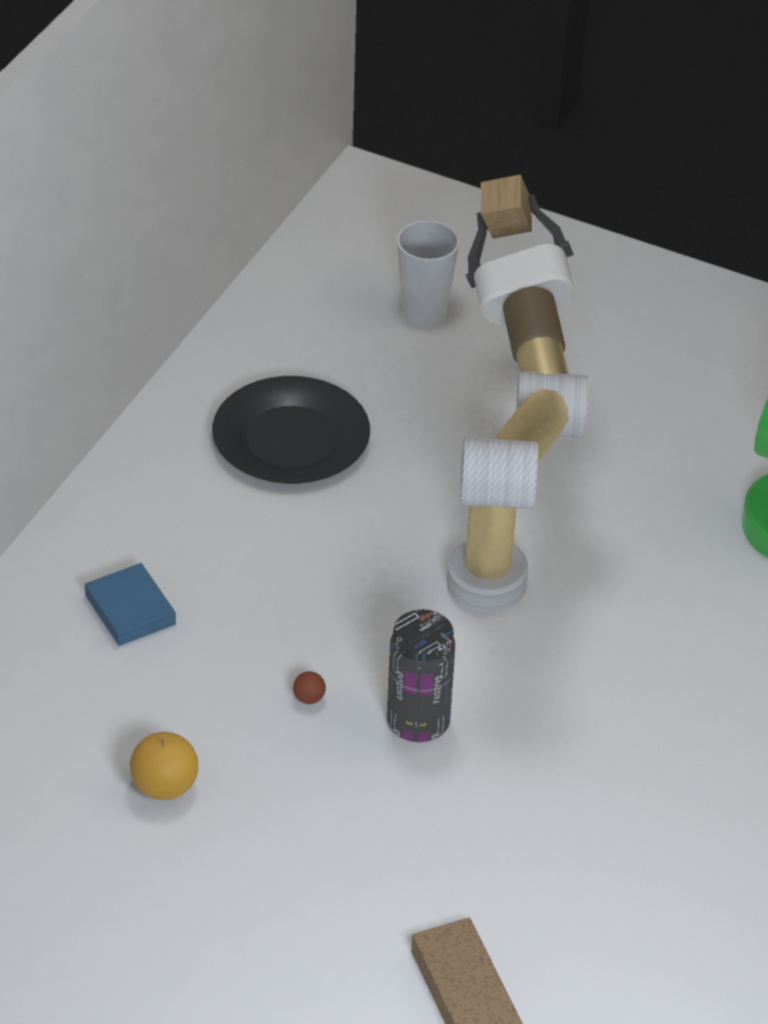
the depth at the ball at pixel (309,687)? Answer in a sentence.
It's about 2.78m away.
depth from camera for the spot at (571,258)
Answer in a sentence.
The spot at (571,258) sits about 3.32m away.
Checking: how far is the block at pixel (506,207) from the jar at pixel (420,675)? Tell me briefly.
~0.56m
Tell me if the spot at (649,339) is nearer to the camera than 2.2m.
No
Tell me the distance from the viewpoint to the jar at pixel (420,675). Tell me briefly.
Close to 2.70m.
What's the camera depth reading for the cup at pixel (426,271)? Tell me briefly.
Roughly 3.15m from the viewpoint.
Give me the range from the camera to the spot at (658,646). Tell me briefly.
Close to 2.88m.
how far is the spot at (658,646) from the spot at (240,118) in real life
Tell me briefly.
0.78m
